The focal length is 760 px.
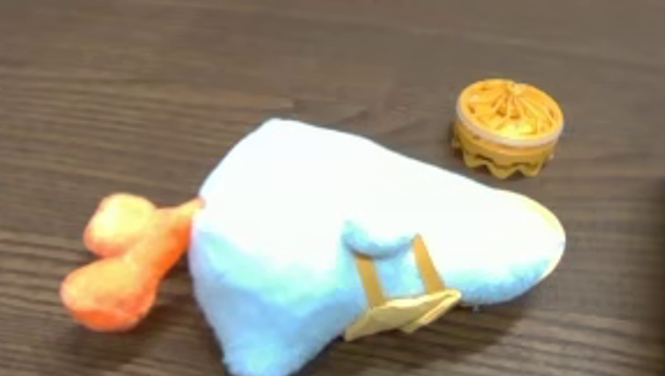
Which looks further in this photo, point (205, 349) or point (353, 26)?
point (353, 26)

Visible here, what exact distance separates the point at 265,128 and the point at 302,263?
57mm

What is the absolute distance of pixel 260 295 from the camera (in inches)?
9.35

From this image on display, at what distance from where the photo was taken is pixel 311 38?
0.448 metres

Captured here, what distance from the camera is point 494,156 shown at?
0.351 meters

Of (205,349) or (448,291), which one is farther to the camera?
(205,349)

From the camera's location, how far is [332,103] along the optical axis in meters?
0.400

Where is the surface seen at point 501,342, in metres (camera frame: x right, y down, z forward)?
(0.065, 0.059, 0.282)

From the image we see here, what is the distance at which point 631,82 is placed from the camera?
42.9 cm

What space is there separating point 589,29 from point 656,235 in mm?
185

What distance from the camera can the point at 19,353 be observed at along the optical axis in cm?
27.1

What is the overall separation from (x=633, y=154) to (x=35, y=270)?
28.5 centimetres

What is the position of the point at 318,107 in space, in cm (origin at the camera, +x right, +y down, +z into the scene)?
(-0.7, -4.1, 39.5)

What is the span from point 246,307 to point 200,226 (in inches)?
1.17

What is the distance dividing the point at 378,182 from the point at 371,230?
2.6cm

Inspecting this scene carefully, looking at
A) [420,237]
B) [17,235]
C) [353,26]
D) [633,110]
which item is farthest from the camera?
[353,26]

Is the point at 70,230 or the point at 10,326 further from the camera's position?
the point at 70,230

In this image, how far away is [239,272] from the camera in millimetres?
235

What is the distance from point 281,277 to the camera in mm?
234

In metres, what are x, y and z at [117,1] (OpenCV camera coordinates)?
(-0.129, -0.111, 0.470)

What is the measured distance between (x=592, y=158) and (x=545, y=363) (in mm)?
136

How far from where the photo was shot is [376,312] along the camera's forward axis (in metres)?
0.244

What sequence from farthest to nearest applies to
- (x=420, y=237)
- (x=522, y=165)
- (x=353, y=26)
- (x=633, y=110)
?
1. (x=353, y=26)
2. (x=633, y=110)
3. (x=522, y=165)
4. (x=420, y=237)
